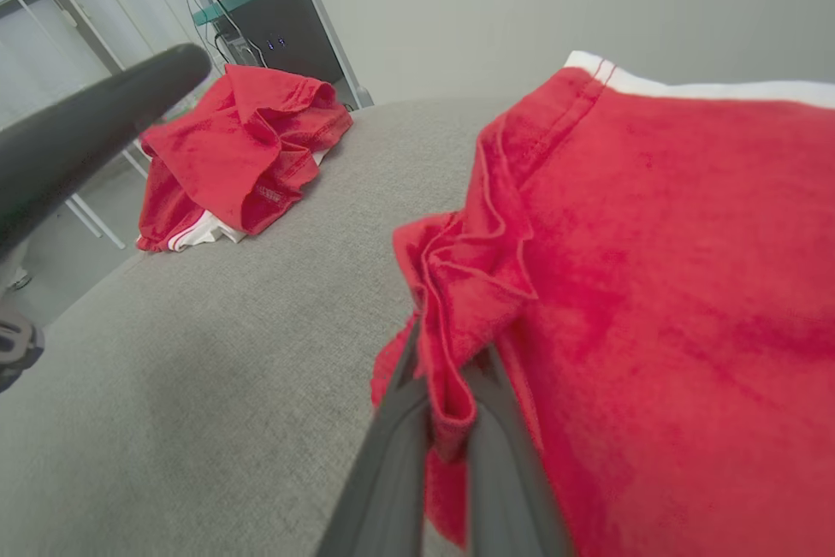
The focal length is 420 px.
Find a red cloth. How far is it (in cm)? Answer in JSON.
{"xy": [233, 162], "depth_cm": 32.4}
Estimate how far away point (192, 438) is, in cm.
18.4
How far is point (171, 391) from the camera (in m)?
0.21
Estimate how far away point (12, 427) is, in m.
0.27
